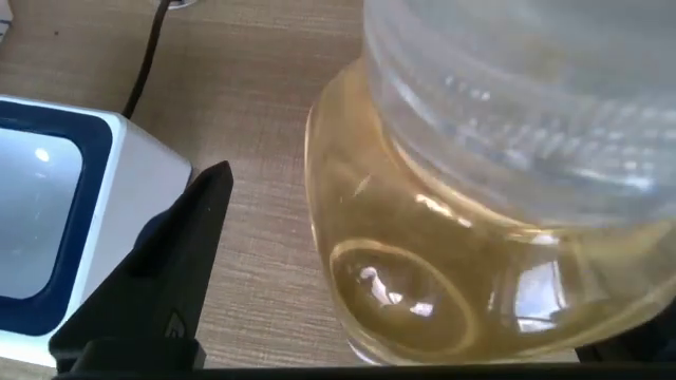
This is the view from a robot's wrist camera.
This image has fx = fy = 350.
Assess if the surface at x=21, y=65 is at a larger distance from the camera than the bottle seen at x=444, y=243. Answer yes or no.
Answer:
Yes.
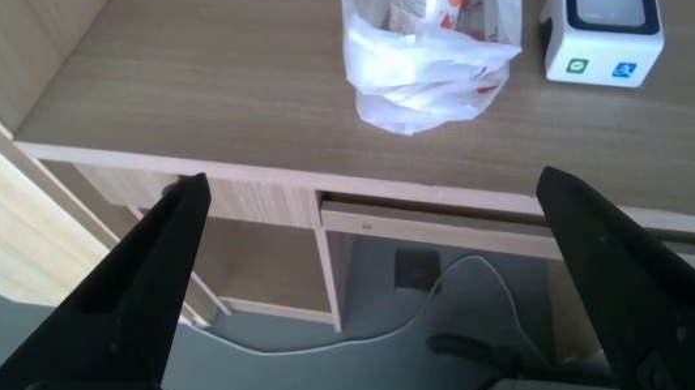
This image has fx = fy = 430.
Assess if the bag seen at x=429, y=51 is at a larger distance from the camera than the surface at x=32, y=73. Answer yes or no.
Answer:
No.
